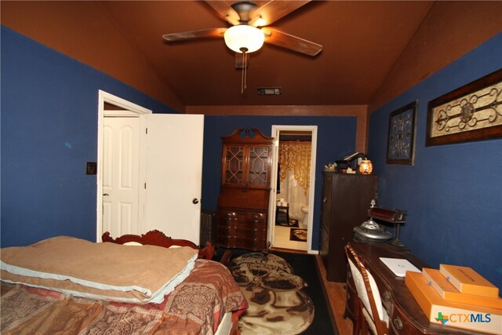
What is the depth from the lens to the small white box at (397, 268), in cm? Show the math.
Edges: (379, 258), (420, 272)
True size parallel to the image plane ≈ 28.6 cm
Size in pixels = √((420 - 379)² + (272 - 258)²) = 43 px
Focal length ≈ 220 px
Depth = focal length · true size / size in pixels = 220 · 28.6 / 43 = 146.3 cm
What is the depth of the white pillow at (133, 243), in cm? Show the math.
Edges: (123, 243), (142, 244)
True size parallel to the image plane ≈ 13.8 cm
Size in pixels = √((142 - 123)² + (244 - 243)²) = 19 px
Depth = focal length · true size / size in pixels = 220 · 13.8 / 19 = 159.8 cm
